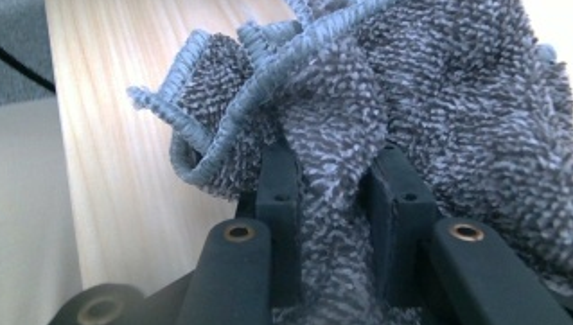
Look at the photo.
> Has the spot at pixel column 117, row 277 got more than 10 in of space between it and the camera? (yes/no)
No
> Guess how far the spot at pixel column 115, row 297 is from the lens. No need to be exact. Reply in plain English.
Depth: 2 in.
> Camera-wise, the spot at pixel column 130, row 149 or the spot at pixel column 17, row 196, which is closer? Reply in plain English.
the spot at pixel column 130, row 149
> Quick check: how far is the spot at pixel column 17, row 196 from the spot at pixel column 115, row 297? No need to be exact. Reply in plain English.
Around 8 in, point to point.
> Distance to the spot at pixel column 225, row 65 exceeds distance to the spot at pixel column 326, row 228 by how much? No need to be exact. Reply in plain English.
My estimate is 1 in.
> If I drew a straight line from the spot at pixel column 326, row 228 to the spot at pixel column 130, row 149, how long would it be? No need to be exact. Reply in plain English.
About 4 in.
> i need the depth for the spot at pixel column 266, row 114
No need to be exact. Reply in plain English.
4 in, roughly.
